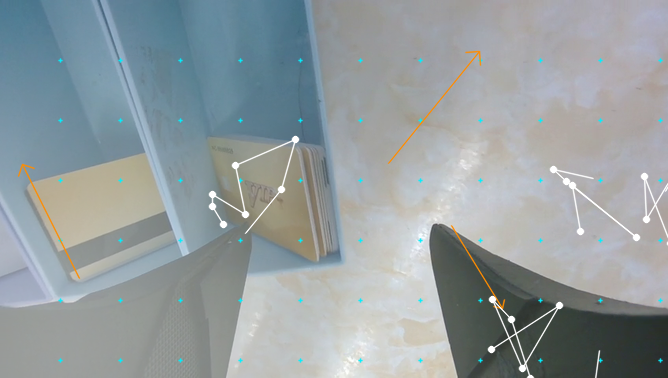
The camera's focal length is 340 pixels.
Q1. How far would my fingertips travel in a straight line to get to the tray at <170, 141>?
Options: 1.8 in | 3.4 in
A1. 3.4 in

